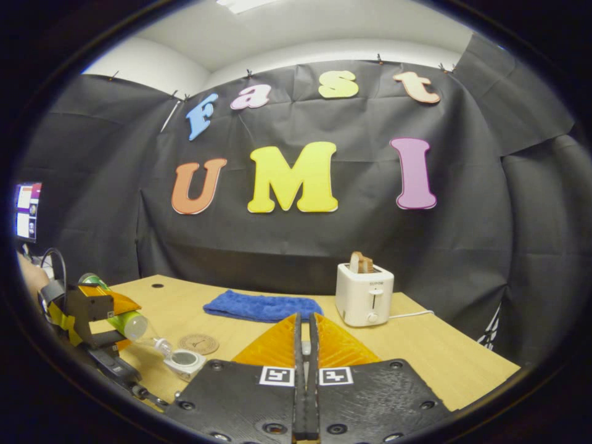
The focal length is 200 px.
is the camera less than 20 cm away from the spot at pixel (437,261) No
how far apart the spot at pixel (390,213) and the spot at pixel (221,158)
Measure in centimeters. About 79.3 cm
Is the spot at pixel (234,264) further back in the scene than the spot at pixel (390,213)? Yes
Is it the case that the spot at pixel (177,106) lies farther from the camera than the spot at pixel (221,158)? Yes
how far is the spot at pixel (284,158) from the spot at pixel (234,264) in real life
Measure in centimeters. About 53.5 cm
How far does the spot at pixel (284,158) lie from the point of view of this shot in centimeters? About 78.3 cm
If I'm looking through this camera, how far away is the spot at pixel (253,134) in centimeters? About 85.2 cm
